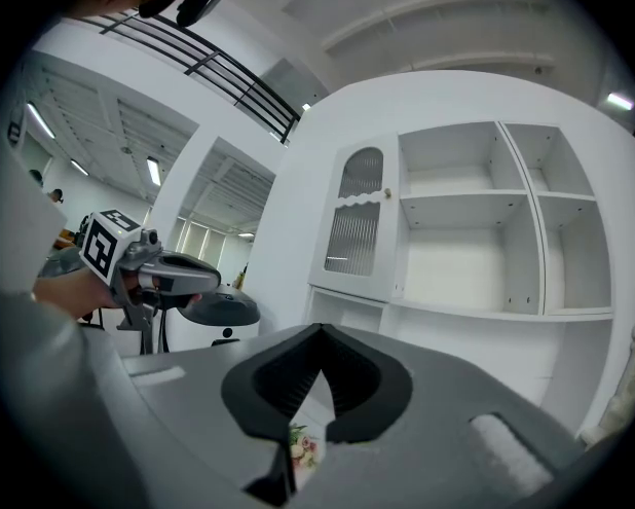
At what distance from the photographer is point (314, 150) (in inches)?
50.21

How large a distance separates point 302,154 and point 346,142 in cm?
55.2

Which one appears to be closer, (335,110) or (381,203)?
(381,203)

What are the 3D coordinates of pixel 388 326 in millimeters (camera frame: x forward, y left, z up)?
(412, -209, -214)

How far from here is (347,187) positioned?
561 mm

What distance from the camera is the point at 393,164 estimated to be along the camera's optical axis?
0.451 metres

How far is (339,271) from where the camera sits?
1.634ft

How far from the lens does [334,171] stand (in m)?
0.635

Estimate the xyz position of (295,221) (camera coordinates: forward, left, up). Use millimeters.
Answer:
(1160, 169, 250)

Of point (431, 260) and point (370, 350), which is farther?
point (431, 260)

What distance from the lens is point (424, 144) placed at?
0.476 m

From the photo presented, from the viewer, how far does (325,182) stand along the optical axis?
1055 mm

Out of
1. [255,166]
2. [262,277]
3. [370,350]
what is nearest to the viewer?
[370,350]

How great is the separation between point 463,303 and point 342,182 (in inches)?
25.64

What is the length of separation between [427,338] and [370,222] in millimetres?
486

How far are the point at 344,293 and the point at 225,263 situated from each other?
5857mm

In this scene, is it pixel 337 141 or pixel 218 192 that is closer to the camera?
pixel 337 141

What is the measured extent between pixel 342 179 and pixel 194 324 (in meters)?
0.916

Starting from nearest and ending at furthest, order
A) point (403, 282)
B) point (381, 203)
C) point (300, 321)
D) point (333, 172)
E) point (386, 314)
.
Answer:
point (386, 314) < point (381, 203) < point (403, 282) < point (333, 172) < point (300, 321)

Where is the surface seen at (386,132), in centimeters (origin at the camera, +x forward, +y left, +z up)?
(80.4, -45.1, 80.3)

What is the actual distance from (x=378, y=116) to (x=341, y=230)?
3.551ft

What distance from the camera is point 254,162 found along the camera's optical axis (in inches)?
58.87

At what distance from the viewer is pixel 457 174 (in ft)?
1.647
